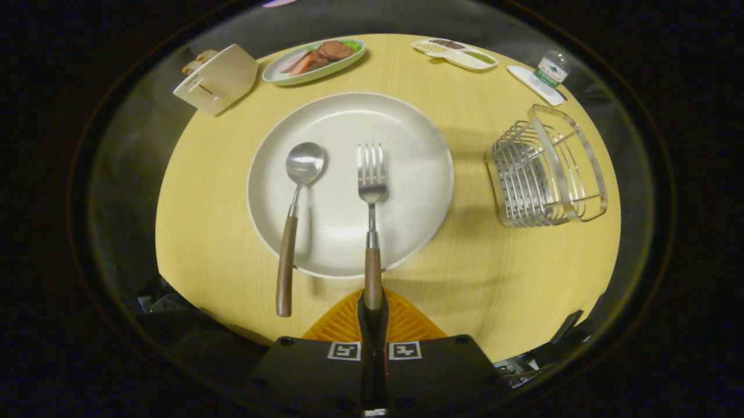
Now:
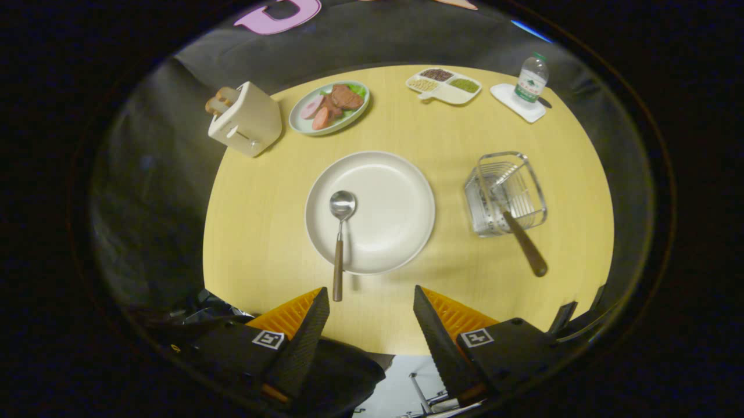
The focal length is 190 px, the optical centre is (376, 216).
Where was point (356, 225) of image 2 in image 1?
[322, 194]
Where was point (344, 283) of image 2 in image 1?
[297, 285]
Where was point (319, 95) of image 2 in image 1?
[305, 51]
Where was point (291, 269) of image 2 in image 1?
[231, 257]
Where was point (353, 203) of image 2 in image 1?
[321, 161]
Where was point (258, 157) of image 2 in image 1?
[220, 115]
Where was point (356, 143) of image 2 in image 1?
[338, 91]
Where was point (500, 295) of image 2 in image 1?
[520, 306]
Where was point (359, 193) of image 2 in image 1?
[332, 147]
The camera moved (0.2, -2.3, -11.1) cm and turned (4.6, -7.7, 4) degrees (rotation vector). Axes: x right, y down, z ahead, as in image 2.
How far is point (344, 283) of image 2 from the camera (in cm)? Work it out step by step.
Same point in image 1: (297, 285)
Lens distortion: too large to triangulate
Estimated depth ≈ 29.0 cm
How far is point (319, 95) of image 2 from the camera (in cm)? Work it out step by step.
Same point in image 1: (305, 51)
Lens distortion: too large to triangulate
Estimated depth ≈ 39.4 cm
